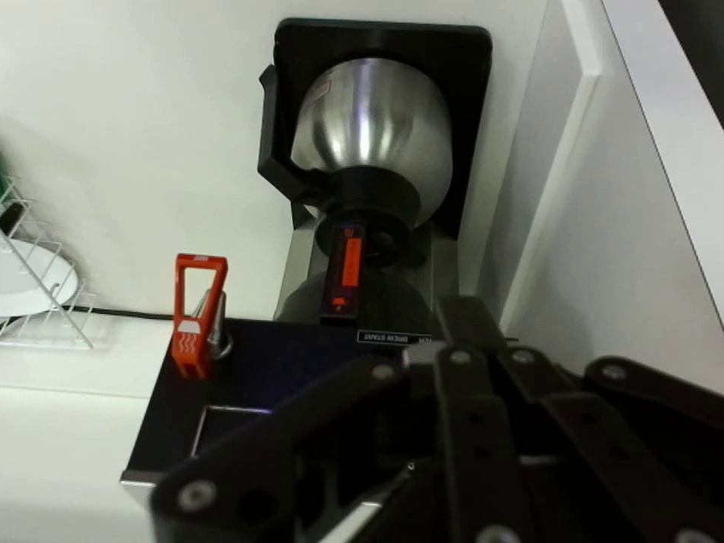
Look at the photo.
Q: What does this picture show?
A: It shows a coffee machine with a metal carafe, seen past the dark gripper of a robot or hand-held tool.
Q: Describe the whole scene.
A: A black and silver coffee machine stands against white surfaces, with a shiny metal carafe on it and a red-handled tap at one side. Part of a white wire rack holding a pale, rounded item shows at the left edge. Dark gripper parts with visible screws cover much of the lower right.
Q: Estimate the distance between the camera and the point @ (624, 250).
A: approx. 35.2 cm
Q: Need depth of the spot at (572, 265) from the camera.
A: approx. 44.9 cm
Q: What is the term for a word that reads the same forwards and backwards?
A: A palindrome
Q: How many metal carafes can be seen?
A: There is one metal carafe.
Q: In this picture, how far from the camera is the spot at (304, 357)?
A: approx. 32.9 cm
